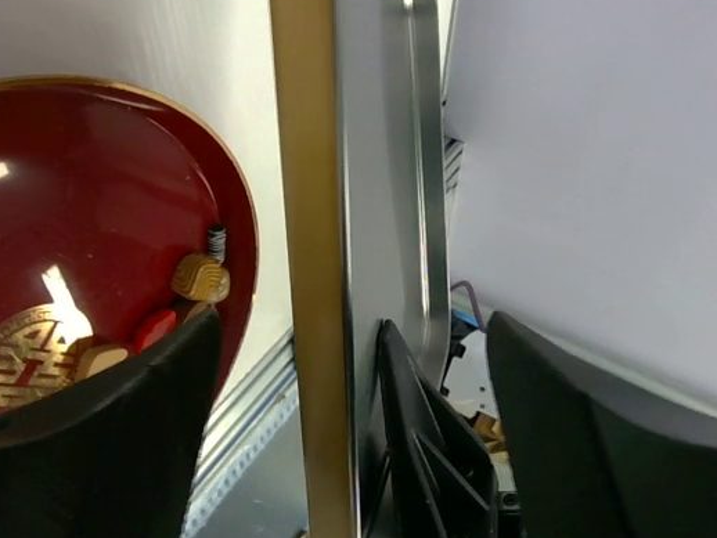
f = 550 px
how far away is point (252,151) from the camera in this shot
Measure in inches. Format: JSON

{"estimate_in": 14.6}

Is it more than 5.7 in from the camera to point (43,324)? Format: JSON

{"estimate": true}

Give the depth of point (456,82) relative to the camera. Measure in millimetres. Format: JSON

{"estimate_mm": 723}

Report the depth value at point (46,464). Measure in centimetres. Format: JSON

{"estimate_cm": 6.8}

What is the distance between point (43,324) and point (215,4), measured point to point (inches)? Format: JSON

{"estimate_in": 7.5}

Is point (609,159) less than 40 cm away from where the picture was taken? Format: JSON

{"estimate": false}

